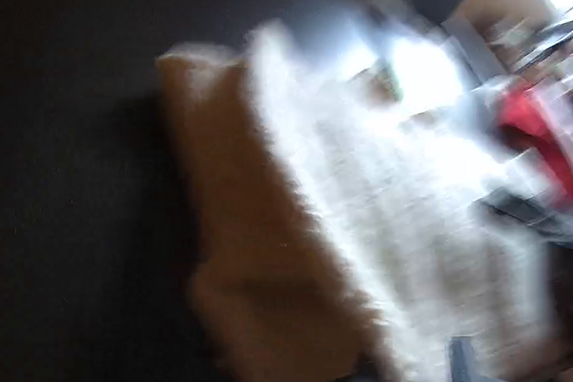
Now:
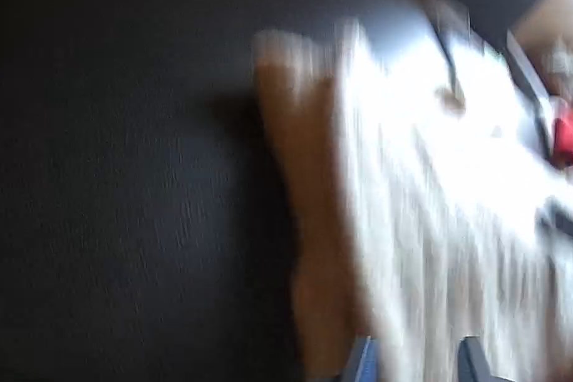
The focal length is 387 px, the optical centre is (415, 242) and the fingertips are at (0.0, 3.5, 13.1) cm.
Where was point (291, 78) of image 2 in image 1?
[201, 87]
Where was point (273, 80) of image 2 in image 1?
[180, 90]
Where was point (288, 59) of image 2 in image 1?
[198, 67]
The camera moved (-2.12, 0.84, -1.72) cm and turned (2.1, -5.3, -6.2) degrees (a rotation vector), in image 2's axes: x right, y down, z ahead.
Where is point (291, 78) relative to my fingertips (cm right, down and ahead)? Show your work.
Same point in image 1: (201, 87)
Lens distortion: too large to triangulate
Estimated depth ≈ 19.6 cm
Right of the camera ≈ -7.0 cm
Down from the camera ≈ -9.2 cm
From the fingertips = (right, down, depth) - fingertips = (-7.0, -9.2, 19.6) - (0.0, 3.5, 13.1) = (-7.0, -12.7, 6.5) cm
Would the fingertips close on that exact spot? no
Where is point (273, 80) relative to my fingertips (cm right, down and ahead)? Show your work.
Same point in image 1: (180, 90)
Lens distortion: too large to triangulate
Estimated depth ≈ 19.5 cm
Right of the camera ≈ -8.0 cm
Down from the camera ≈ -9.2 cm
From the fingertips = (right, down, depth) - fingertips = (-8.0, -9.2, 19.5) - (0.0, 3.5, 13.1) = (-8.0, -12.7, 6.4) cm
Would the fingertips close on that exact spot? no
